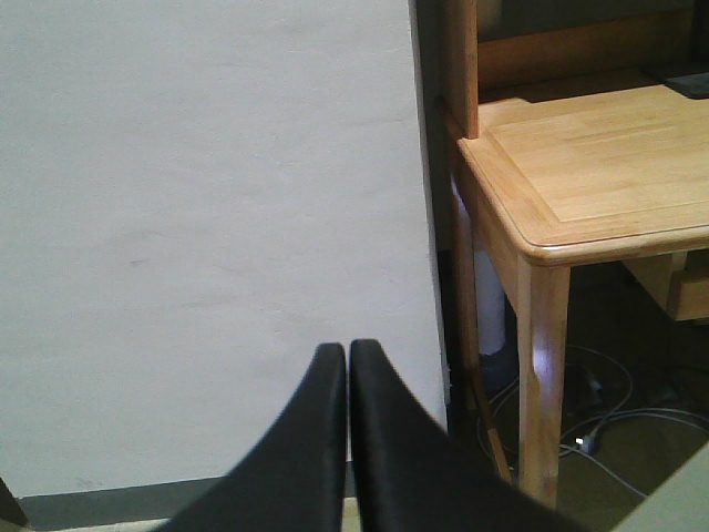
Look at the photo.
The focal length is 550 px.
Question: camera to point (x=85, y=439) distance pls
A. 1.58 meters
B. 1.02 meters
Answer: B

Question: I need to know if point (x=401, y=29) is closer than 1.1 meters to the camera.
A. Yes
B. No
Answer: A

Question: How far from the camera would you say point (x=38, y=257) is?
A. 0.83 meters
B. 1.24 meters
C. 1.83 meters
Answer: A

Question: What's the depth to point (x=156, y=55)?
A. 0.33 meters
B. 0.70 meters
C. 1.48 meters
D. 0.15 meters
Answer: B

